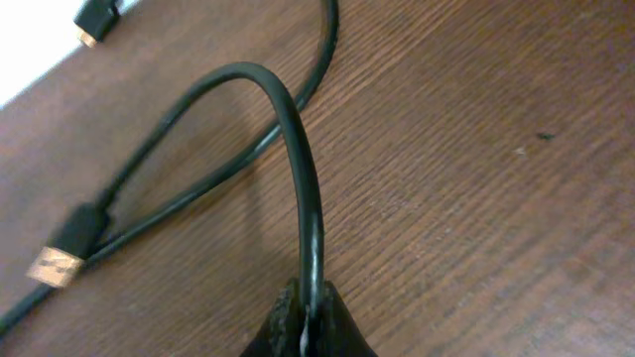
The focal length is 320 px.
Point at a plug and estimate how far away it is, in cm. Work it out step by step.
Location: (66, 251)
Opposite edges: (44, 282), (96, 209)
Span in pixels = sqrt((96 - 44)^2 + (282 - 209)^2) = 90 px
Actual span: about 3.8 cm
Depth = focal length * actual span / span in pixels = 320 * 3.8 / 90 = 13.5 cm
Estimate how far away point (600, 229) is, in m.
0.100
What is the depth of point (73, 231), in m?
0.140
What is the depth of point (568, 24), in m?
0.126
